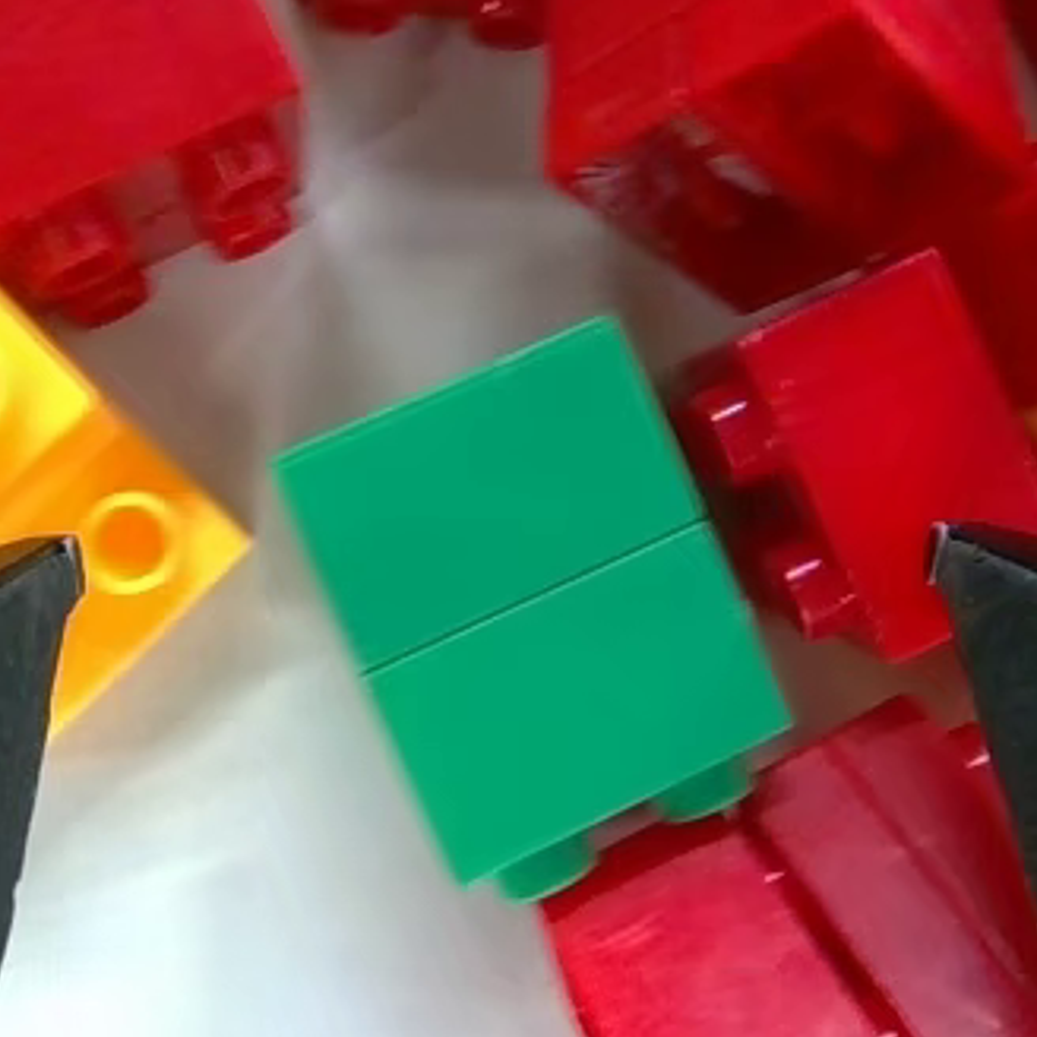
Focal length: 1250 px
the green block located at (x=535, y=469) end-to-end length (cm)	3.1
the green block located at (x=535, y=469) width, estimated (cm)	1.9
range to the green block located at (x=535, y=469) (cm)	10.3
